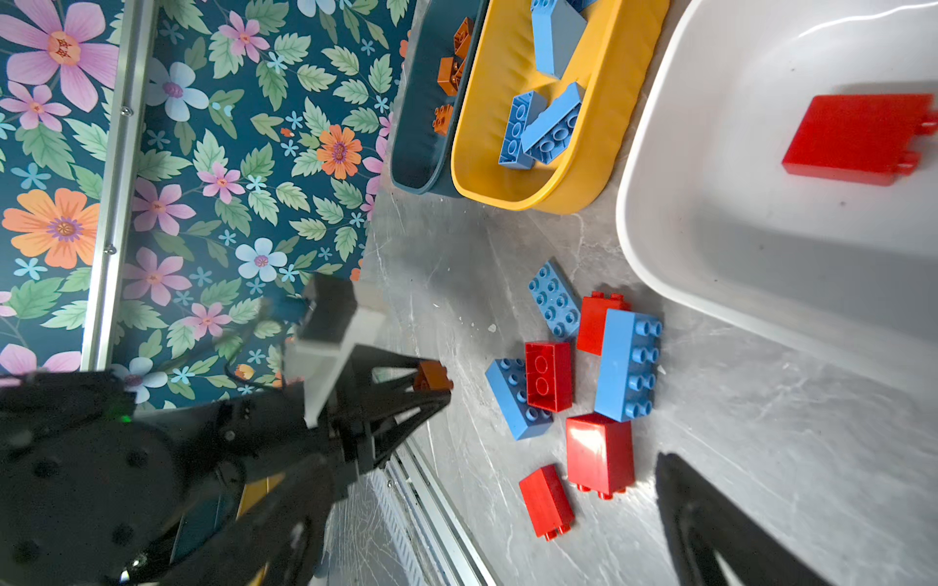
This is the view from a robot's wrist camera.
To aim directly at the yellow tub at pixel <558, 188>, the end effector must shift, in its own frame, up.
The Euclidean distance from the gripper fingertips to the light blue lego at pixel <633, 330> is 14.5 cm.
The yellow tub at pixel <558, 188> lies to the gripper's right.
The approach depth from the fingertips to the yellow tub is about 17.3 cm.
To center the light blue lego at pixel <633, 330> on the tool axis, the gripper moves 9.1 cm right and 2.7 cm down.
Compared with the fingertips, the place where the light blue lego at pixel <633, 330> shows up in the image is higher.
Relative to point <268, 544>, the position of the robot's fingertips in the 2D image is higher.
